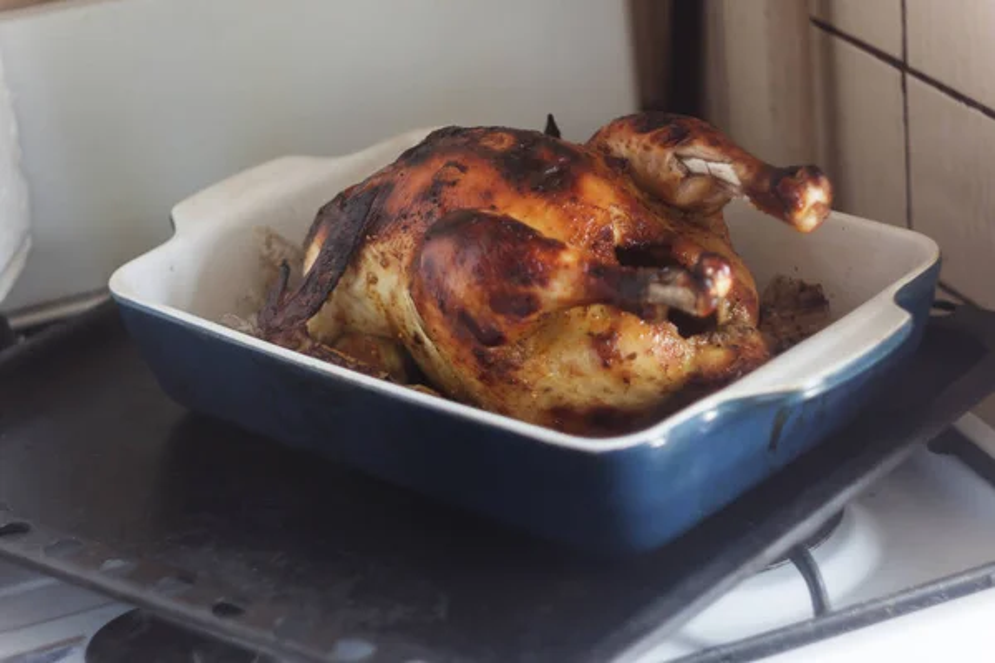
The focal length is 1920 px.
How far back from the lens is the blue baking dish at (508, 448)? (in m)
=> 0.759
